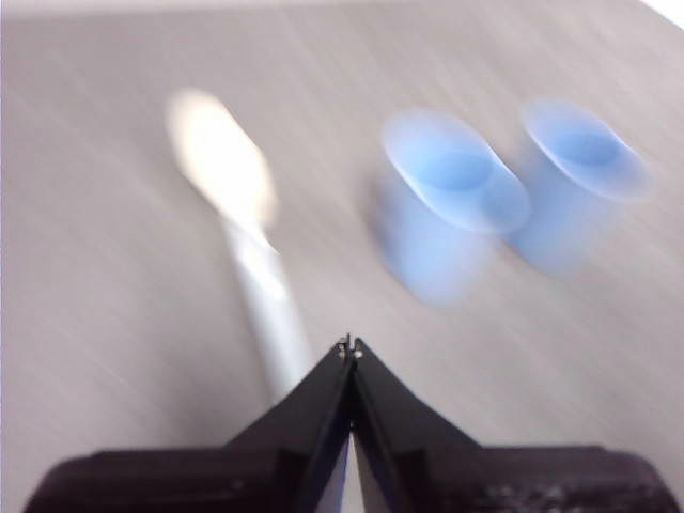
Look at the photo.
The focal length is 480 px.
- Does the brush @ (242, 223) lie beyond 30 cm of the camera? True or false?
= true
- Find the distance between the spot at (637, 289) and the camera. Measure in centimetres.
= 44.7
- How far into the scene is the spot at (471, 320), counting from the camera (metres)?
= 0.399
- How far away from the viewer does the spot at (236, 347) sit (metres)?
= 0.352
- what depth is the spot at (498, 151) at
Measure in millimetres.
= 558
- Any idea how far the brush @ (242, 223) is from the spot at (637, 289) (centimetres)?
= 36.0
